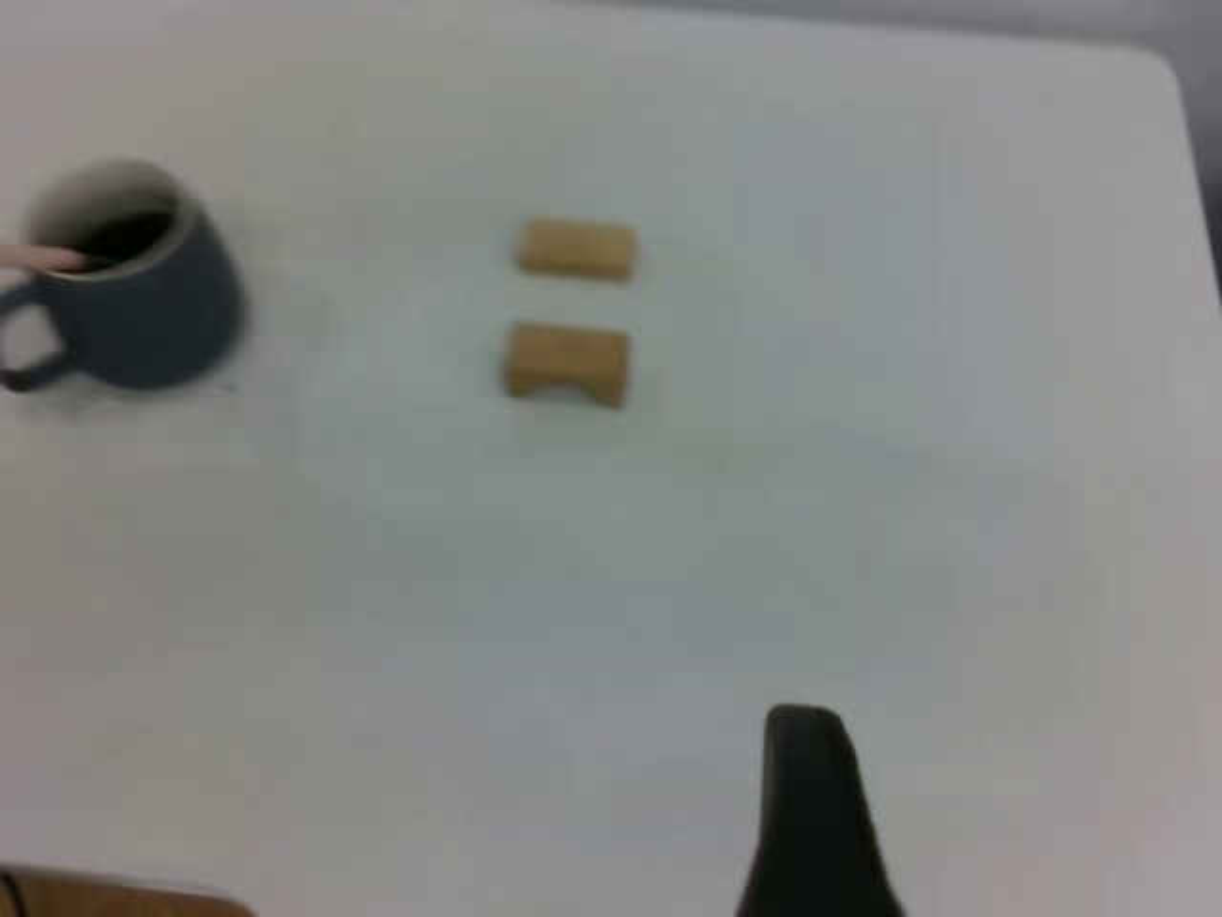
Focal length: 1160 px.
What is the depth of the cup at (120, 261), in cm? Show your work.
True size ~ 11.2 cm
Edge pixels: (119, 161), (122, 388)
Apparent size = sqrt((122 - 119)**2 + (388 - 161)**2) = 227 px
Depth = focal length * true size / apparent size = 1160 * 11.2 / 227 = 57.2 cm
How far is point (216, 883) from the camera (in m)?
0.462
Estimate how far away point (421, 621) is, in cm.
52.4
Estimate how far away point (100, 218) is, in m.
0.579
